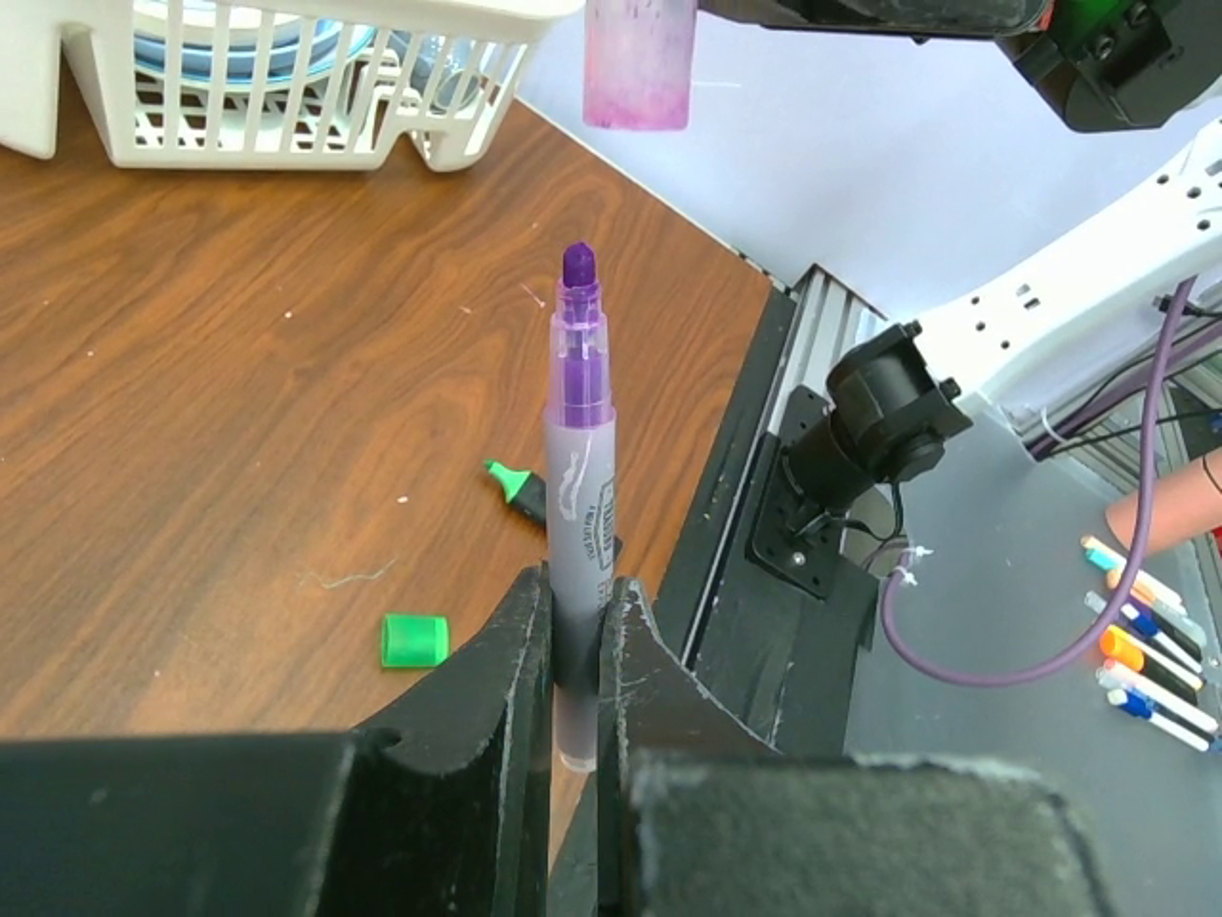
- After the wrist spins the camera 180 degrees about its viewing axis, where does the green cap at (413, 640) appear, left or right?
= right
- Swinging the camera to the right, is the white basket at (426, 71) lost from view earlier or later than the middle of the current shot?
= earlier
